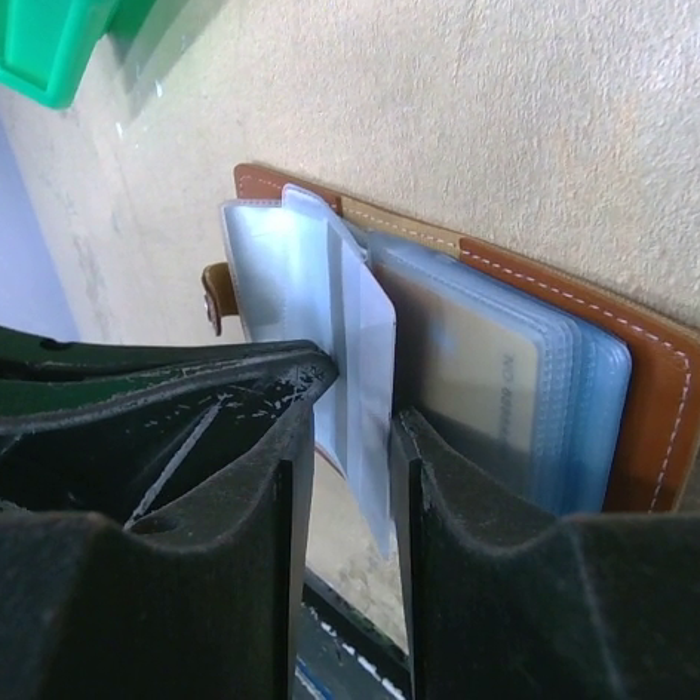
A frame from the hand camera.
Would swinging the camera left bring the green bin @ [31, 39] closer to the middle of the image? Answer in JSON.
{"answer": "yes"}
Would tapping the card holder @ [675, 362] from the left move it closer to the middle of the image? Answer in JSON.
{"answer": "no"}
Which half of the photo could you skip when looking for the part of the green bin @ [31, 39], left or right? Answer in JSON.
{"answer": "right"}
